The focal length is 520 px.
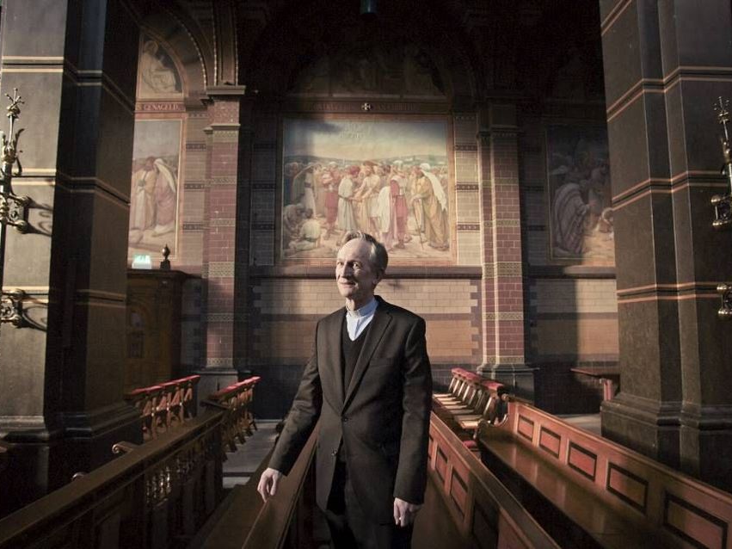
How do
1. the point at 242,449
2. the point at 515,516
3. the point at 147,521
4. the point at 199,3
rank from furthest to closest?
the point at 199,3 > the point at 242,449 > the point at 147,521 > the point at 515,516

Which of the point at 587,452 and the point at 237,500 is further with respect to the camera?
the point at 587,452

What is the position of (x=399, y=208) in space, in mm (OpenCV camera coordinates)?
(665, -1294, 10308)

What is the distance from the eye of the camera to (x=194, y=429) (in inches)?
161

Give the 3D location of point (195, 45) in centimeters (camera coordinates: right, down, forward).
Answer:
(-326, -440, 1015)

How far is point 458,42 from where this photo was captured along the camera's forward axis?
34.2 feet

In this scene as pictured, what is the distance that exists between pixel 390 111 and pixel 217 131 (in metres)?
3.40

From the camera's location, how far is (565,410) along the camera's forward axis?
995 cm

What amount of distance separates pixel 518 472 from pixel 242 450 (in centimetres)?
451

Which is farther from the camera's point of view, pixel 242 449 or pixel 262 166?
pixel 262 166

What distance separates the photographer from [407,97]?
1066 centimetres

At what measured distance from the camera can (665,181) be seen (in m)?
3.84

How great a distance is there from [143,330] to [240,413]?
2773 mm

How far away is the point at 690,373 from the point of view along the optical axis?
363 centimetres

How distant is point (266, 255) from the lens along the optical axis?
10.1 metres

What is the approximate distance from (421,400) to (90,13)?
4201 millimetres

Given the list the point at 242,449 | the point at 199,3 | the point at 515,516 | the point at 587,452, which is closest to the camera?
the point at 515,516

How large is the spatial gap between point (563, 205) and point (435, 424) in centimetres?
762

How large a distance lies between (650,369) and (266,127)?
8.55m

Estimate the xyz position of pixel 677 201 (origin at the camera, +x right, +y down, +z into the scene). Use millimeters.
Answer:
(2281, -532, 3791)

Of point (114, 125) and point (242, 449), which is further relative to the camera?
point (242, 449)

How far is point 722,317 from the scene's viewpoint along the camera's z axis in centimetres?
354

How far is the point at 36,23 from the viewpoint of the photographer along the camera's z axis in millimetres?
4070
